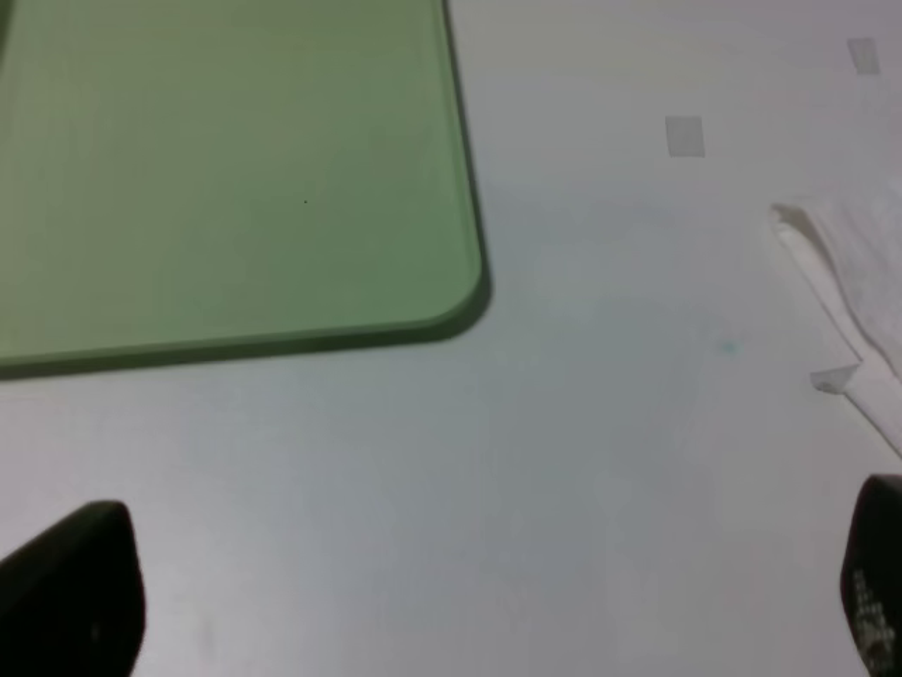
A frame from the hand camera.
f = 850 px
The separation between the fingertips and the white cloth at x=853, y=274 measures 358 mm.
